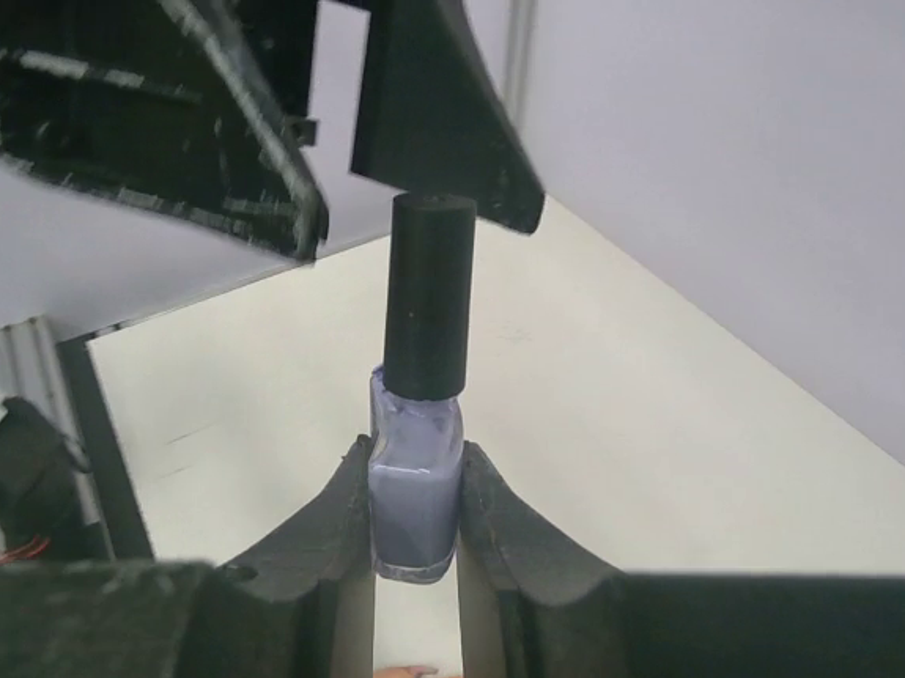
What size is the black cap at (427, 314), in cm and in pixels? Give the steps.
Actual size: about 3.6 cm
Edges: (422, 400), (435, 197)
Apparent size = sqrt((435 - 422)^2 + (400 - 197)^2) = 203 px
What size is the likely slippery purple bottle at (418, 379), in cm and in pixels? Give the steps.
Actual size: about 7.5 cm
Edges: (408, 580), (428, 197)
Apparent size = sqrt((428 - 408)^2 + (580 - 197)^2) = 384 px
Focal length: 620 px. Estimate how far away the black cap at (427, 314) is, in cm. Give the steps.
Distance from the camera = focal length * actual size / apparent size = 620 * 3.6 / 203 = 11.0 cm
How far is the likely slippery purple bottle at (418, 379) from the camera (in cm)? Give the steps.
Distance from the camera = focal length * actual size / apparent size = 620 * 7.5 / 384 = 12.1 cm
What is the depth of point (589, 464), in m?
0.643
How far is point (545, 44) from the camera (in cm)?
86.4
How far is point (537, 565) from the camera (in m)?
0.079
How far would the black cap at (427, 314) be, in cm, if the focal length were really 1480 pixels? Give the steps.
Distance from the camera = focal length * actual size / apparent size = 1480 * 3.6 / 203 = 26.2 cm
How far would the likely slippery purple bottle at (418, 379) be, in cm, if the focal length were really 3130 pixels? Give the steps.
Distance from the camera = focal length * actual size / apparent size = 3130 * 7.5 / 384 = 61.1 cm
